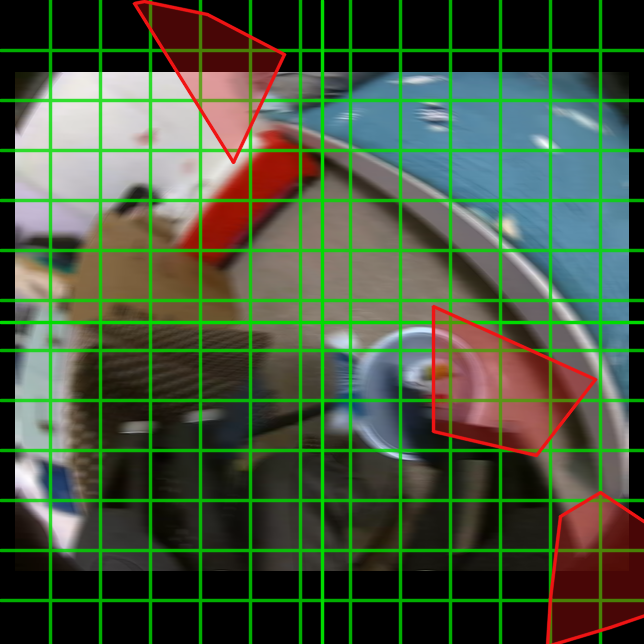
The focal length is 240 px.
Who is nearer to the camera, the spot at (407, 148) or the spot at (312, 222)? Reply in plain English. The nearer one is the spot at (407, 148).
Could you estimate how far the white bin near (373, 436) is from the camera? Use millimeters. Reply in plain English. Its depth is about 393mm.
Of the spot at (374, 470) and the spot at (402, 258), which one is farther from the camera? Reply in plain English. The spot at (402, 258), by depth.
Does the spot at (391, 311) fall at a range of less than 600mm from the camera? No.
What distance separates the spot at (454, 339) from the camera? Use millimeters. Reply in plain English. It's 377mm away.
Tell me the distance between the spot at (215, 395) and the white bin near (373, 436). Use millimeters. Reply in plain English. Straight line: 297mm.
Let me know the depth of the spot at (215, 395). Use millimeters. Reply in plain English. Around 261mm.
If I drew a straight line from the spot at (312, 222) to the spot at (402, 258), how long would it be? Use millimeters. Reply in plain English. I'd say 506mm.
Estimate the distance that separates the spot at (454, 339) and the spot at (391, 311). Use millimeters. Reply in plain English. roughly 369mm
